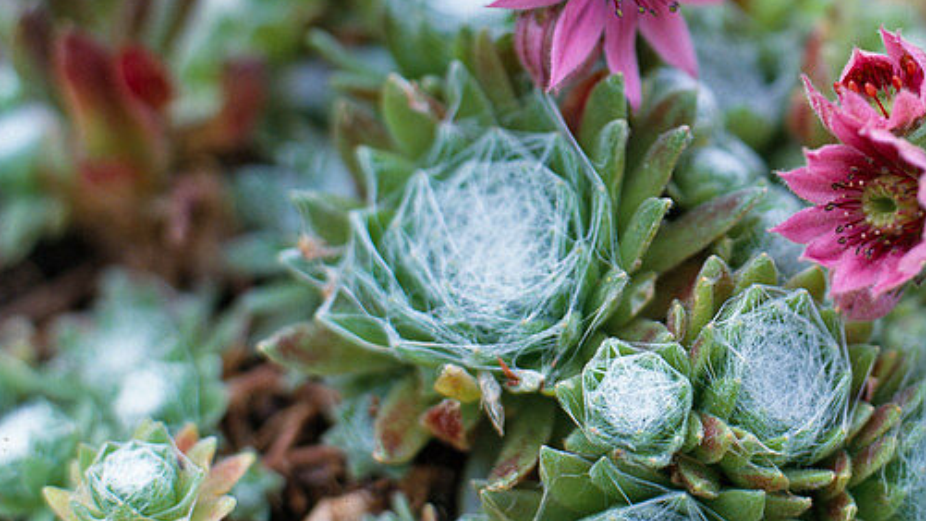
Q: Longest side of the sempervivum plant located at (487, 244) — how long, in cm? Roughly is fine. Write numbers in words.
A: four centimetres
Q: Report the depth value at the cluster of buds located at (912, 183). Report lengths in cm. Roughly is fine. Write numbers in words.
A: twenty-four centimetres
